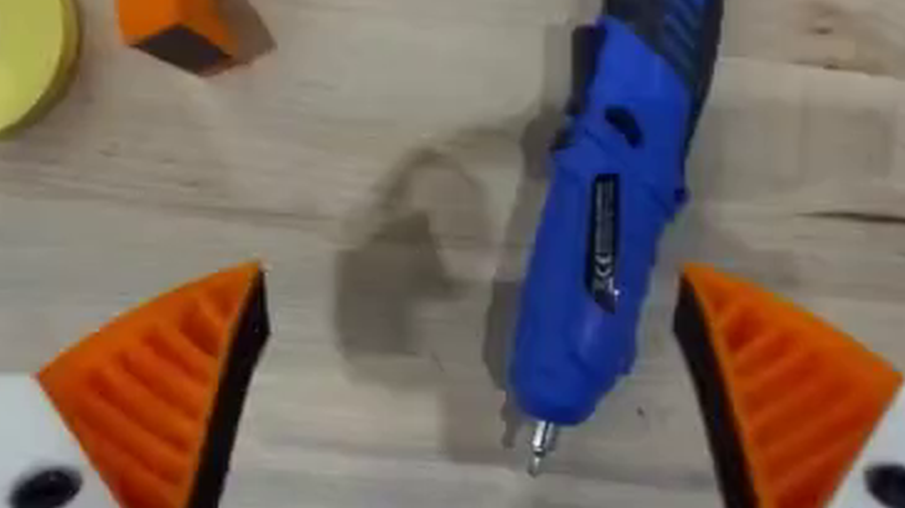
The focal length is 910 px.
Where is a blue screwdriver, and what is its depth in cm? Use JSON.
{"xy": [648, 45], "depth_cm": 33.4}
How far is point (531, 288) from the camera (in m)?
0.34
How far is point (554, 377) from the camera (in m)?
0.33
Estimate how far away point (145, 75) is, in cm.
37.0
